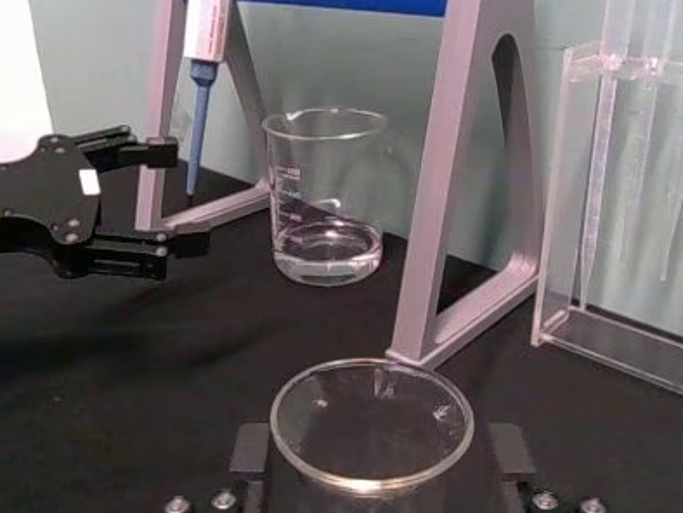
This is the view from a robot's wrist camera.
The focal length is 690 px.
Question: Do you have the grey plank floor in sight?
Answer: nope

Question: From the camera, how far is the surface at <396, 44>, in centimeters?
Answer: The camera is 54.5 centimetres from the surface at <396, 44>.

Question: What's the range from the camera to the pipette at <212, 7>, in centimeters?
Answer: I'd say 47.5 centimetres.

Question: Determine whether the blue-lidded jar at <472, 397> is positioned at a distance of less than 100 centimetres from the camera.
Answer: I don't see a blue-lidded jar.

